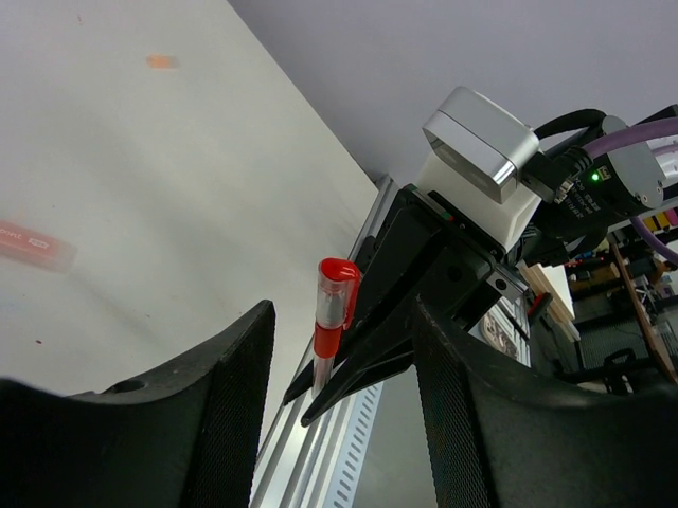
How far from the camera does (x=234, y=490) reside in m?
0.098

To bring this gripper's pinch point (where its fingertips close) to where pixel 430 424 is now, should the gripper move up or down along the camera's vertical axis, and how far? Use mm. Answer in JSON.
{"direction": "down", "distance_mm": 30}

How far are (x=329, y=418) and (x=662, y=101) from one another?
2.261ft

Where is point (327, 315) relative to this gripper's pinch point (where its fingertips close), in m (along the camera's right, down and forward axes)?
(-0.005, 0.004, 0.010)

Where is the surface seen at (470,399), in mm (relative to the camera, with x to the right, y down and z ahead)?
(25, 29, 82)

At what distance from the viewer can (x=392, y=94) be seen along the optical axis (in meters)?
0.738

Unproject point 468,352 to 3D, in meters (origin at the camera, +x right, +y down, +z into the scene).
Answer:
(0.029, 0.023, 0.099)

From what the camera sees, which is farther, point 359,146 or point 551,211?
point 359,146

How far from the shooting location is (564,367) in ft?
13.033

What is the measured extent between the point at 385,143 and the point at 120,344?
0.604 meters

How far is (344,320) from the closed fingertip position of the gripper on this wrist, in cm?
1.8

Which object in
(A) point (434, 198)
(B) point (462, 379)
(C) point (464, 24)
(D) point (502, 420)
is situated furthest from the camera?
(C) point (464, 24)

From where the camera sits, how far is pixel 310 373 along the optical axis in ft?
0.721

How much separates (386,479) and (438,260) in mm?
407

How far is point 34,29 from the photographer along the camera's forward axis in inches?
15.36

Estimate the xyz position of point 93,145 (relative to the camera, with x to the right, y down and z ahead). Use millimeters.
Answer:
(-237, -104, 388)

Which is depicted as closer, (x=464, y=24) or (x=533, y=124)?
(x=464, y=24)

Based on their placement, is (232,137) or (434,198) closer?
(434,198)

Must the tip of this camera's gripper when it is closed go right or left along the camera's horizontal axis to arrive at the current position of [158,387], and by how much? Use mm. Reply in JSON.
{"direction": "left", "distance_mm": 32}

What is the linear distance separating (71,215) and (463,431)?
1.223ft

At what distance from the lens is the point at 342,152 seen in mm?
744

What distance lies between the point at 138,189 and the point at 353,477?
0.383 meters

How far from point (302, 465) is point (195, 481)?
38.7cm

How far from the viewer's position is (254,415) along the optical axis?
11.9 cm

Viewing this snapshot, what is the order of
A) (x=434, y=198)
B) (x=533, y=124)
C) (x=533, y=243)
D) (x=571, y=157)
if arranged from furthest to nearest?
(x=533, y=124) > (x=533, y=243) > (x=434, y=198) > (x=571, y=157)

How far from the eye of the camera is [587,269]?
13.836 ft

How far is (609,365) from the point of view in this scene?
3472 mm
